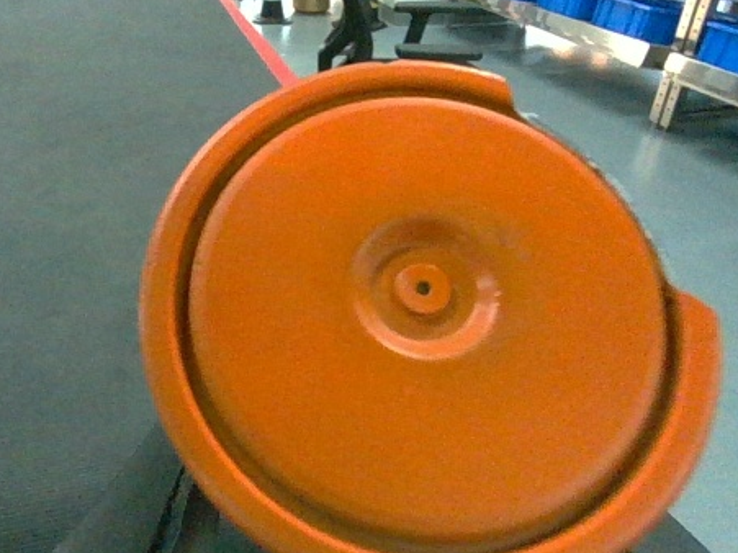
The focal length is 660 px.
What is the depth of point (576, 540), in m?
0.06
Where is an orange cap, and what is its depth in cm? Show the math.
Pixel: (432, 373)
Edges: (217, 504), (611, 189)
Size in the image = sqrt((611 - 217)^2 + (504 - 189)^2) = 504 px
Actual size: about 5.0 cm
Distance from the camera = focal length * actual size / size in the image = 660 * 5.0 / 504 = 6.5 cm
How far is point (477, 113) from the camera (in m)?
0.07
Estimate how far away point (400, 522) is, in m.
0.06
